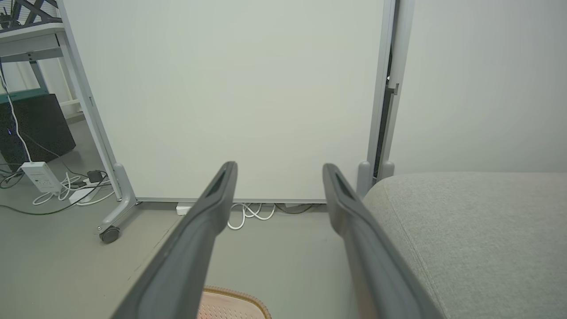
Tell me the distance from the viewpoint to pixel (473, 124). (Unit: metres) Roughly 0.669 m
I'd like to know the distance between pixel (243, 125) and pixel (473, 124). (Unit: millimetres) Roughly 745 mm
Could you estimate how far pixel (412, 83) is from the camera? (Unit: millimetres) Roughly 639 mm
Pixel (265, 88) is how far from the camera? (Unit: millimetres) Roughly 689 mm
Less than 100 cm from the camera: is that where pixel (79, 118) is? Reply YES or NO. NO
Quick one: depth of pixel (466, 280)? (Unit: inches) Roughly 9.4 in
